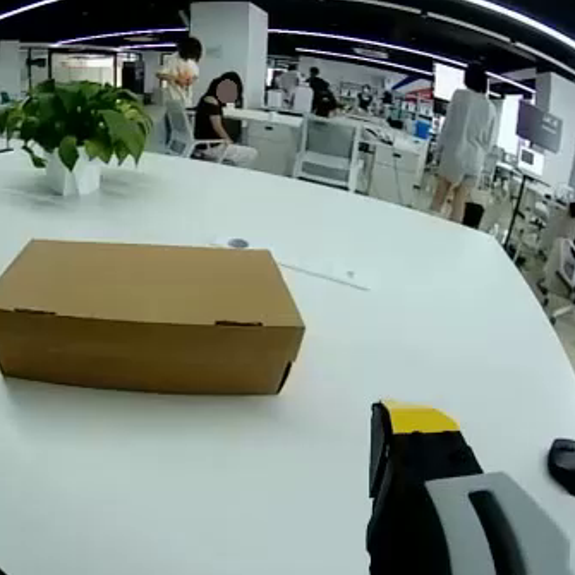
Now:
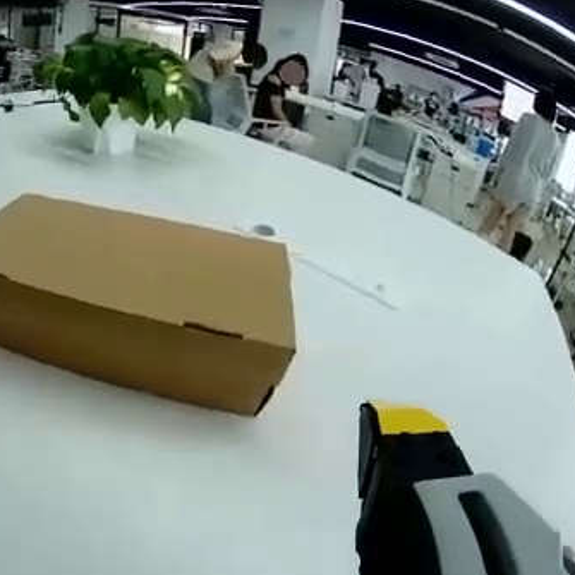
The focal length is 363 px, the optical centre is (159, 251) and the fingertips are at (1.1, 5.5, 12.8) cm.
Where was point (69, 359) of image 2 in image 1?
[103, 378]
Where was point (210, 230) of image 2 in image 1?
[200, 249]
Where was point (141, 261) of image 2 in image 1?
[158, 282]
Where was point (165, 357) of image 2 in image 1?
[197, 356]
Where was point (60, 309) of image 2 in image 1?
[101, 333]
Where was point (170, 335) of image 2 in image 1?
[202, 335]
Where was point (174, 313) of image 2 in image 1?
[201, 317]
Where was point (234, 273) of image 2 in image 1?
[236, 279]
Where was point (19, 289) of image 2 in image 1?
[65, 321]
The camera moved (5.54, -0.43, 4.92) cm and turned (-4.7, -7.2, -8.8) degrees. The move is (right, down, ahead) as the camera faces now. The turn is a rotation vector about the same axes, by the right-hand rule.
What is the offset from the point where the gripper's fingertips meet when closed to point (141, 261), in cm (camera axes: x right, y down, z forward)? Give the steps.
Match in image 1: (158, 282)
Lens distortion: small
Without the rotation = (158, 282) rotated by (4.7, 7.2, 8.8) degrees = (201, 255)
Parallax in x = 201 − 141 = 60 px
Pixels from centre = 201 − 159 = 42 px
Depth = (focal length × move right − pixels from centre × move ahead) / parallax = (363 × 5.54 − 42 × 4.92) / 60 = (2011.02 − 206.64) / 60 = 1804.38 / 60 = 30.1 cm
Right of the camera = (x − centre x) × depth / focal length = (141 − 159) × 30.1 / 363 = -1.5 cm
Down from the camera = (y − centre y) × depth / focal length = (261 − 251) × 30.1 / 363 = 0.8 cm
Offset = (right, down, depth) − fingertips = (-1.5, 0.8, 30.1) − (1.1, 5.5, 12.8) = (-2.6, -4.7, 17.3) cm
Between the fingers? no
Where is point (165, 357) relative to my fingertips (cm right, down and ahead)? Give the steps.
Match in image 1: (197, 356)
Lens distortion: small
Without the rotation = (197, 356) rotated by (4.7, 7.2, 8.8) degrees = (228, 334)
Parallax in x = 228 − 165 = 63 px
Pixels from centre = 228 − 159 = 69 px
Depth = (focal length × move right − pixels from centre × move ahead) / parallax = (363 × 5.54 − 69 × 4.92) / 63 = (2011.02 − 339.48) / 63 = 1671.54 / 63 = 26.5 cm
Right of the camera ≈ 0.4 cm
Down from the camera ≈ 8.1 cm
Offset = (right, down, depth) − fingertips = (0.4, 8.1, 26.5) − (1.1, 5.5, 12.8) = (-0.7, 2.6, 13.7) cm
Between the fingers? no
